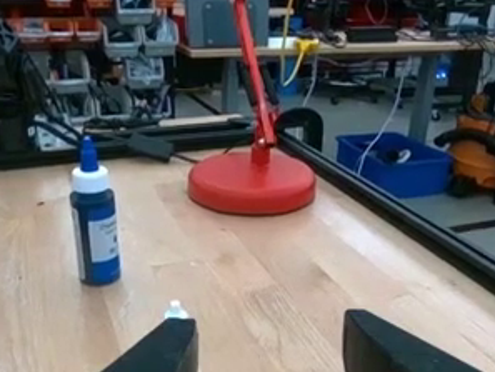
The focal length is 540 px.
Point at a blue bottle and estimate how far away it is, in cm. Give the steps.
Pixel: (92, 194)
Opposite edges: (86, 137), (100, 285)
Size in pixels = sqrt((100 - 86)**2 + (285 - 137)**2) = 149 px
True size ~ 12.2 cm
Distance = focal length * true size / size in pixels = 540 * 12.2 / 149 = 44.2 cm
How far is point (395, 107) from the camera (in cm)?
336.9
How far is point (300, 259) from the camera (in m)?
0.50
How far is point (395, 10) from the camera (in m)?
3.33
